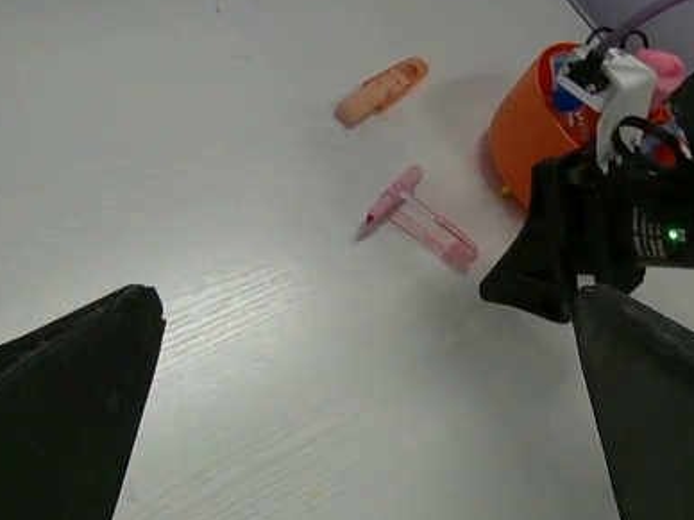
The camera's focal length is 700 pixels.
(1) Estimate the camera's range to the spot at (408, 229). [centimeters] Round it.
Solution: The spot at (408, 229) is at a depth of 52cm.
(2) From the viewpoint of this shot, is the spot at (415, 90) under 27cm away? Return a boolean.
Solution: false
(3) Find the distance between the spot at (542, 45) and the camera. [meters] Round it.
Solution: Seen from the camera, the spot at (542, 45) lies at a depth of 0.73m.
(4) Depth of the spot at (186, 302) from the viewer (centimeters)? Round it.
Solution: The spot at (186, 302) lies at roughly 43cm from the camera.
